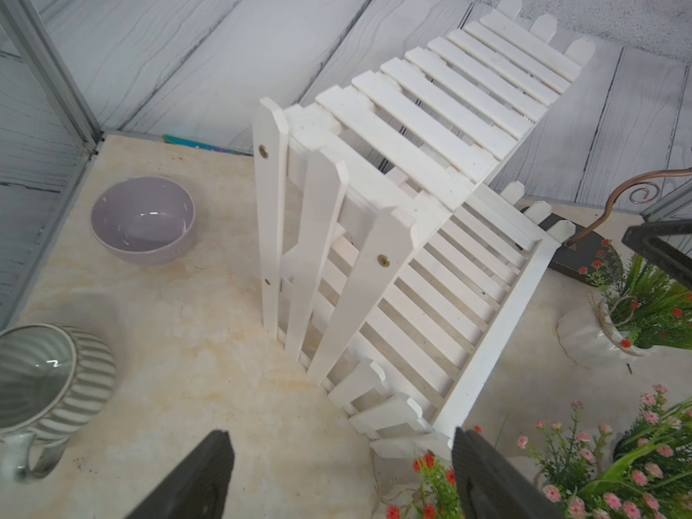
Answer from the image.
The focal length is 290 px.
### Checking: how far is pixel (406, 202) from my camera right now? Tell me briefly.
It's 14.7 cm away.

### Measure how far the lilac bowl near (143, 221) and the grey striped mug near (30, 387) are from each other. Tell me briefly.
Estimated: 20.8 cm.

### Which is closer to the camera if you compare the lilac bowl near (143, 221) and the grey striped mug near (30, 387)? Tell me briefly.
Looks like the grey striped mug.

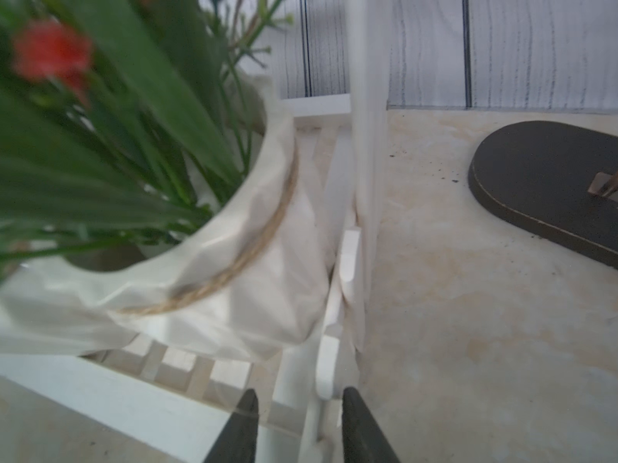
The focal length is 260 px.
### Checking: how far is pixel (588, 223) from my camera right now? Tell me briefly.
It's 21.5 cm away.

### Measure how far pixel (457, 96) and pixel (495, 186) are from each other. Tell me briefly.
Estimated: 14.9 cm.

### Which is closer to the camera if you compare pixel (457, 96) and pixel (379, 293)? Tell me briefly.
Looks like pixel (379, 293).

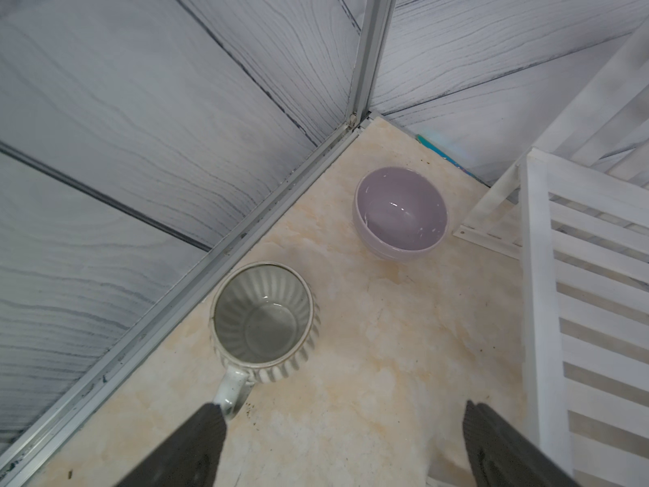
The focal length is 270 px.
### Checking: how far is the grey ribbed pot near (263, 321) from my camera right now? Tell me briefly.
It's 29.0 cm away.

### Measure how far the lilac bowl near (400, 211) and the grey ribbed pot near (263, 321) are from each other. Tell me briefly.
Estimated: 21.7 cm.

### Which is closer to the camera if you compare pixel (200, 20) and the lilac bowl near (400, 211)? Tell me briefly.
Looks like pixel (200, 20).

